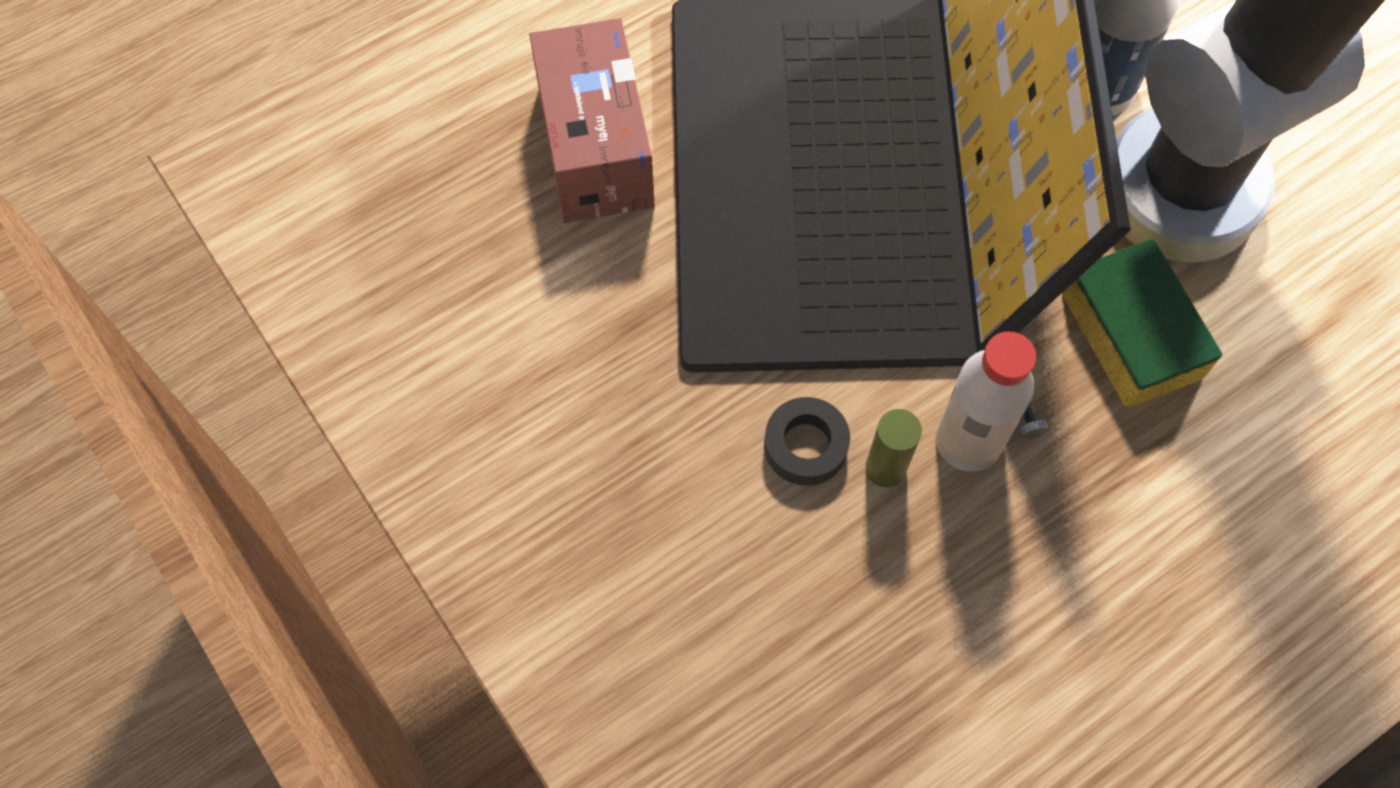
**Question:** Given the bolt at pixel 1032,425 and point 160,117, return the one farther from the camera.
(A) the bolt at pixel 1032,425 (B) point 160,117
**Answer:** (B) point 160,117

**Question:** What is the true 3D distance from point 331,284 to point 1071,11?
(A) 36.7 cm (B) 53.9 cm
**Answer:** (B) 53.9 cm

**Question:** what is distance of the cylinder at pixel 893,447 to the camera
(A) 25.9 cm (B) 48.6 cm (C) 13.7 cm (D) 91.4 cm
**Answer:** (D) 91.4 cm

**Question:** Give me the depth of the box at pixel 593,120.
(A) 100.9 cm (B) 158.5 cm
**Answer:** (A) 100.9 cm

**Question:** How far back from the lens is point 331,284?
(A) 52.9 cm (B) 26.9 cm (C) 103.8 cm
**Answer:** (C) 103.8 cm

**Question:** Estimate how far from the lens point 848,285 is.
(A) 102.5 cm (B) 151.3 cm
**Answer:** (A) 102.5 cm

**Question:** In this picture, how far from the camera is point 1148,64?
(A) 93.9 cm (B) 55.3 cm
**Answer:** (A) 93.9 cm

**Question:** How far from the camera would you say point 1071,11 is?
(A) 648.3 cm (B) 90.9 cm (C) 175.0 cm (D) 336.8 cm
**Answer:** (B) 90.9 cm

